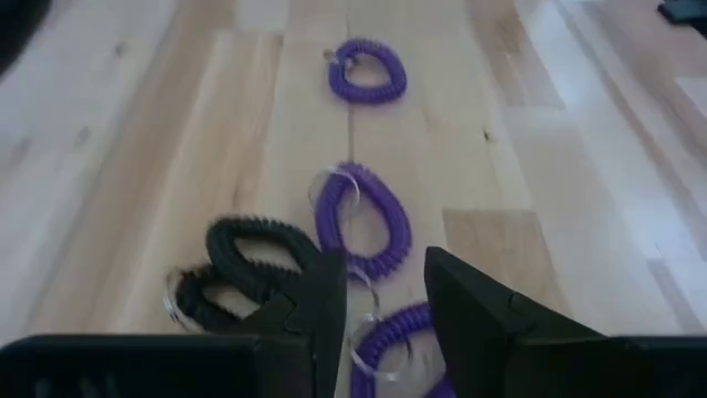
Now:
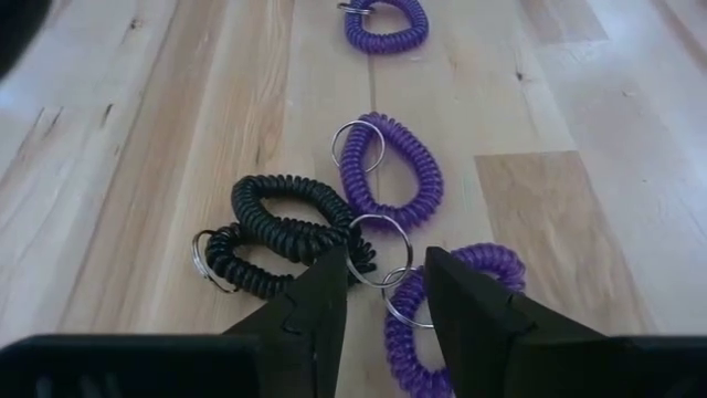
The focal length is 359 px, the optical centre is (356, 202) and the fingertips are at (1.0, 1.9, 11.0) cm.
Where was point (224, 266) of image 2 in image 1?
[193, 307]
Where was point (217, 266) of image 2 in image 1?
[185, 306]
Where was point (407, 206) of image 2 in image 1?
[377, 256]
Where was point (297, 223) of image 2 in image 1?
[270, 267]
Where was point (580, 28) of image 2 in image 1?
[540, 94]
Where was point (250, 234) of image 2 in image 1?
[222, 274]
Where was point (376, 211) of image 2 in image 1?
[347, 260]
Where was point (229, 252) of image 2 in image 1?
[199, 293]
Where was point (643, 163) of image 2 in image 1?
[591, 226]
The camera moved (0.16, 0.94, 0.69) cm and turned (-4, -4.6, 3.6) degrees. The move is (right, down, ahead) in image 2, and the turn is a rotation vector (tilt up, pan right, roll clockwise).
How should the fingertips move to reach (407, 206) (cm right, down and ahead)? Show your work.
Same point in image 1: (377, 256)
Lens distortion: small
With the camera's turn undone = (377, 256) rotated by (4, 4.6, -3.6) degrees = (408, 229)
Disparity in y = 229 − 206 = 23 px
Pixels from centre = 229 − 202 = 27 px
Depth = (focal length × move down − pixels from centre × move ahead) ÷ disparity = (359 × 0.94 − 27 × 0.69) ÷ 23 = (337.46 − 18.63) ÷ 23 = 318.83 ÷ 23 = 13.9 cm
Right of the camera = (x − centre x) × depth ÷ focal length = (407 − 356) × 13.9 ÷ 359 = 2.0 cm
Down from the camera = (y − centre y) × depth ÷ focal length = (206 − 202) × 13.9 ÷ 359 = 0.2 cm
From the fingertips = (right, down, depth) − fingertips = (2.0, 0.2, 13.9) − (1.0, 1.9, 11.0) = (1.0, -1.7, 2.9) cm
Between the fingers? no
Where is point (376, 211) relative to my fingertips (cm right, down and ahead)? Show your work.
Same point in image 1: (347, 260)
Lens distortion: small
With the camera's turn undone = (347, 260) rotated by (4, 4.6, -3.6) degrees = (379, 234)
Disparity in y = 234 − 211 = 23 px
Pixels from centre = 234 − 202 = 32 px
Depth = (focal length × move down − pixels from centre × move ahead) ÷ disparity = (359 × 0.94 − 32 × 0.69) ÷ 23 = (337.46 − 22.08) ÷ 23 = 315.38 ÷ 23 = 13.7 cm
Right of the camera = (x − centre x) × depth ÷ focal length = (376 − 356) × 13.7 ÷ 359 = 0.8 cm
Down from the camera = (y − centre y) × depth ÷ focal length = (211 − 202) × 13.7 ÷ 359 = 0.3 cm
From the fingertips = (right, down, depth) − fingertips = (0.8, 0.3, 13.7) − (1.0, 1.9, 11.0) = (-0.2, -1.6, 2.7) cm
Between the fingers? no
